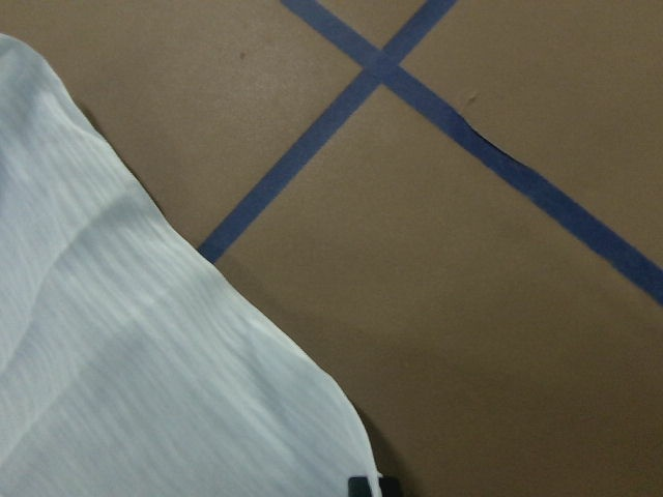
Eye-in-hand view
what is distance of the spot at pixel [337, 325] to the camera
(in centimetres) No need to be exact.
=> 18 cm.
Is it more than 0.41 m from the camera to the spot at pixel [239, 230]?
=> No.
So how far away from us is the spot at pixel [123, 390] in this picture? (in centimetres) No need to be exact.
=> 19 cm.
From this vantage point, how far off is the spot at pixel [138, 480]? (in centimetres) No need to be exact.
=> 19 cm.
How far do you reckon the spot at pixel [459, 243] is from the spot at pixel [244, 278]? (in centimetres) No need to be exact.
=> 9 cm.
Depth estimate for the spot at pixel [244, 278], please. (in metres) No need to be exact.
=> 0.19 m.
